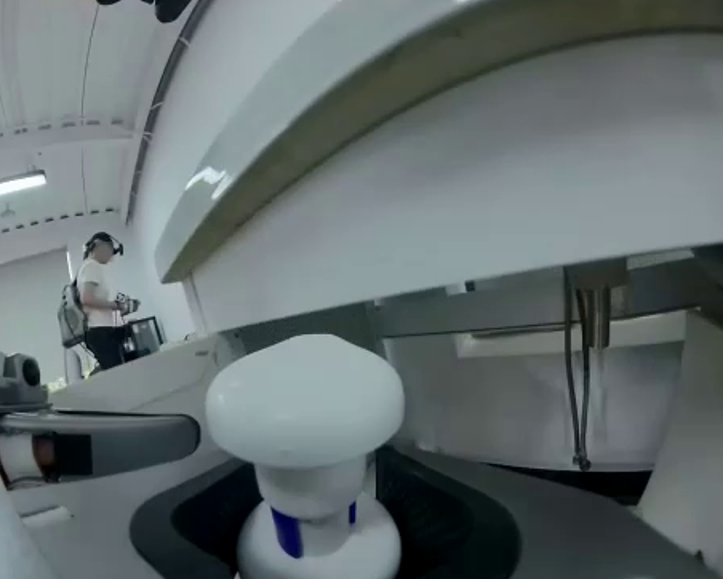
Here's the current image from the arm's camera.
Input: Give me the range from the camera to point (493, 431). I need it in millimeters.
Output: 543 millimeters
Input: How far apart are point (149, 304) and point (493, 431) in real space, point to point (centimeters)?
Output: 368 centimeters
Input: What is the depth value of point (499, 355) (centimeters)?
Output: 51 centimeters
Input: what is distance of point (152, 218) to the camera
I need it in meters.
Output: 1.79 meters
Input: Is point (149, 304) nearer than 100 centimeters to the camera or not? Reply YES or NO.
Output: NO
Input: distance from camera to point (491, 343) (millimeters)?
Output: 508 millimeters
